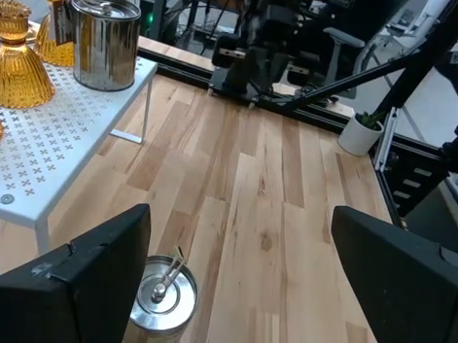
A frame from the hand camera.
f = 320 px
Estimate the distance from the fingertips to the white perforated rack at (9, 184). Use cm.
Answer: From the fingertips, the distance to the white perforated rack comes to 23.5 centimetres.
